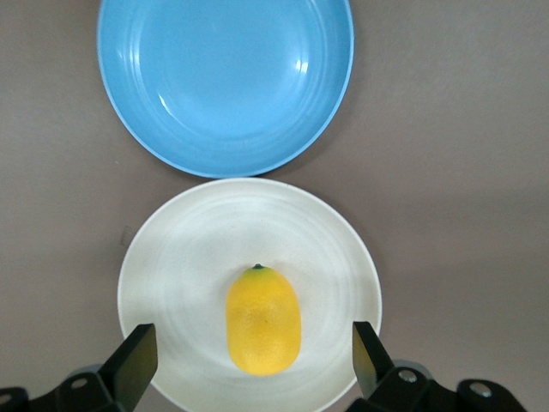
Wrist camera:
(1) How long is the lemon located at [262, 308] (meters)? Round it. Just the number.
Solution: 0.08
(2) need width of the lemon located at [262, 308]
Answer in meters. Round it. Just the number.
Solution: 0.06
